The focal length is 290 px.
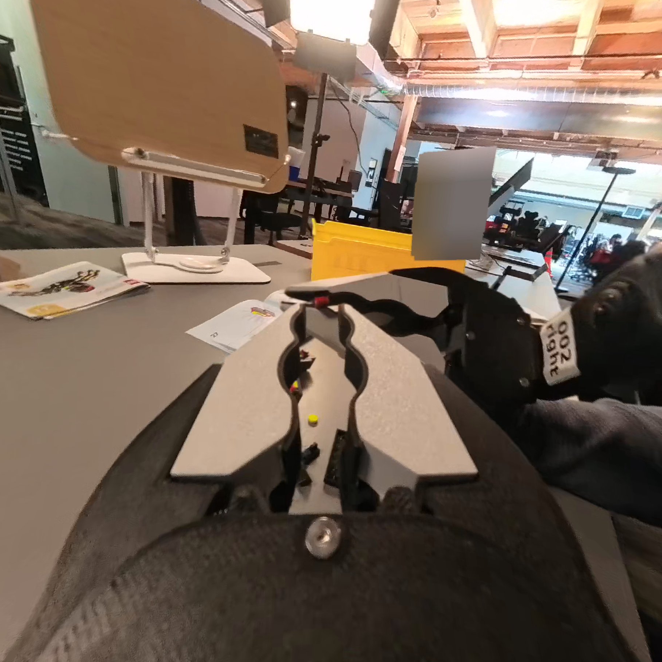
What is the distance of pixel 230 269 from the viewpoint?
21.92 inches

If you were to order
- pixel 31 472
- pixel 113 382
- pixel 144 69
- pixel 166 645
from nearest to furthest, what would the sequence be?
pixel 166 645
pixel 31 472
pixel 113 382
pixel 144 69

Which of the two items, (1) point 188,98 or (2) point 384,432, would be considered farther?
(1) point 188,98

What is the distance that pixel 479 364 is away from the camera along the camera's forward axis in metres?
0.175

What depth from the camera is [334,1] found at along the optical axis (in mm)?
734

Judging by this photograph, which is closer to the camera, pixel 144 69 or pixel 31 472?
pixel 31 472

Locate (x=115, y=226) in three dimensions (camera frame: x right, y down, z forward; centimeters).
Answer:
(-258.7, -124.5, 351.2)

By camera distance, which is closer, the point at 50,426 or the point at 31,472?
the point at 31,472

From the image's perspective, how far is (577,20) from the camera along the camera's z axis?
408.5 cm

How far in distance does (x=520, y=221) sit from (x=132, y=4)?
4124 millimetres

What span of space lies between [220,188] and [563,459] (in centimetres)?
547.2

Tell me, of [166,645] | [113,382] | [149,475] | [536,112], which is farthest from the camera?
[536,112]

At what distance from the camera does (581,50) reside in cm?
407.3

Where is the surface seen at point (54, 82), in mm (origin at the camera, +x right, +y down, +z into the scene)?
(-311, -279, 332)

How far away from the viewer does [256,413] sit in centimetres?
7.7

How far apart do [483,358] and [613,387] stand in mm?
59

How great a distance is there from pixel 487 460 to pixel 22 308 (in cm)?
42.1

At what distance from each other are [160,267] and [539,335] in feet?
1.731

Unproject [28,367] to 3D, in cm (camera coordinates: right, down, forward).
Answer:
(-23.9, 2.9, 22.8)

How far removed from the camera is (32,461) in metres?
0.163

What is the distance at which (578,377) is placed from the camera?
153 mm

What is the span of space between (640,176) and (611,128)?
42.68 inches

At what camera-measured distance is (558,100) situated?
4513 mm
